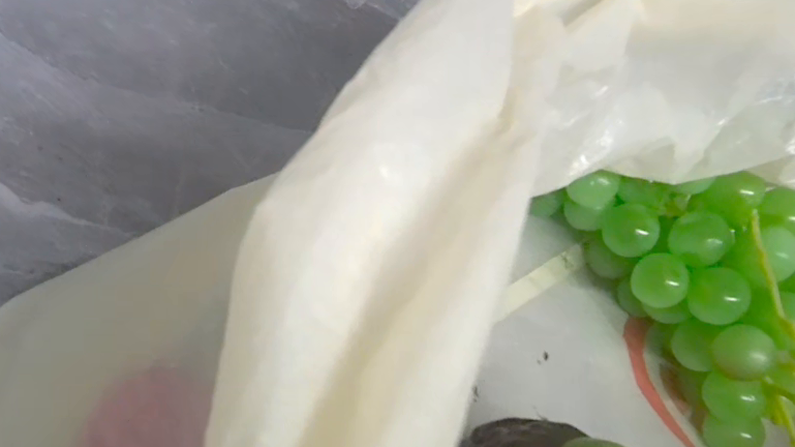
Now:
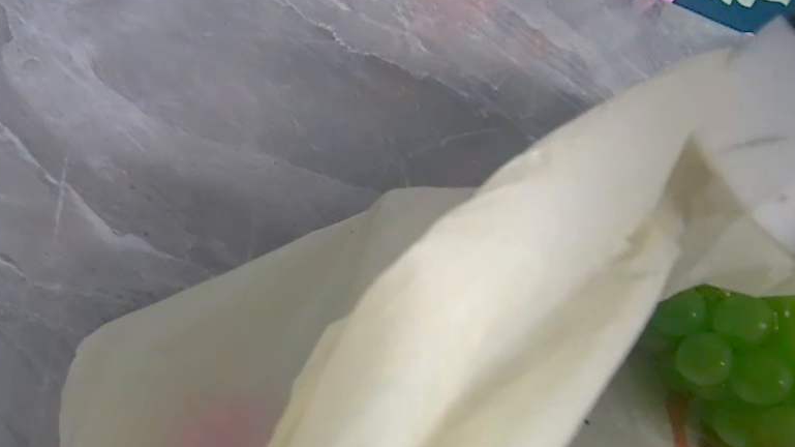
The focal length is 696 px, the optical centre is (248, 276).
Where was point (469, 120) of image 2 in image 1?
hidden
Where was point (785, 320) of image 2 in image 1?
[740, 235]
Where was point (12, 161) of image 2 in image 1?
out of view
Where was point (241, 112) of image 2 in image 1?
[160, 57]
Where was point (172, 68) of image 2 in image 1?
[80, 14]
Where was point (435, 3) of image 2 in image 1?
out of view
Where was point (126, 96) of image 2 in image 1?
[29, 48]
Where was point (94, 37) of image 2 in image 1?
out of view
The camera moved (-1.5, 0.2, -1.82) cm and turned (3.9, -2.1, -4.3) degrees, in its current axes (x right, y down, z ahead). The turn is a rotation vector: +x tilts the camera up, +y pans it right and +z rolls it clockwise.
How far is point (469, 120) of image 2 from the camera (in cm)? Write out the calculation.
Match in image 1: hidden, so can't triangulate
Estimated depth ≈ 33.8 cm
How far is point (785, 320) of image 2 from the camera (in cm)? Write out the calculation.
Match in image 1: (740, 235)
Lens distortion: small
Corrected for the turn = (740, 235) rotated by (-3.9, 2.1, 4.3) degrees = (779, 321)
Parallax in x = 779 - 785 = -6 px, too small to triangulate
Estimated depth ≈ 26.2 cm
